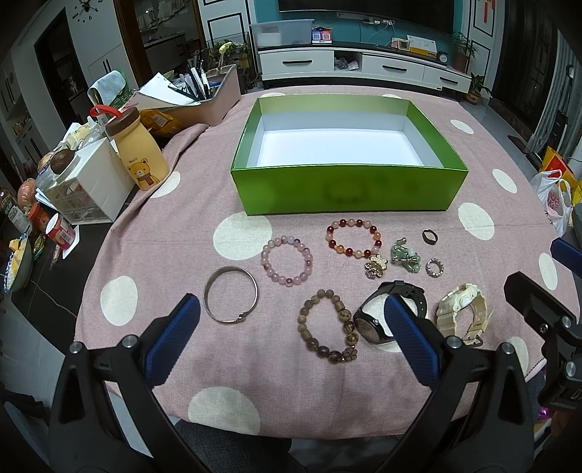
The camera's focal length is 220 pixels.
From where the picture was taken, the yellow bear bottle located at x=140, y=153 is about 28.3 cm away.
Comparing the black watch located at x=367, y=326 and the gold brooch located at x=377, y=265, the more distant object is the gold brooch.
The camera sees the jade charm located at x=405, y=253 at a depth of 21.6 cm.
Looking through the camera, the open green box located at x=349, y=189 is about 23.5 cm away.
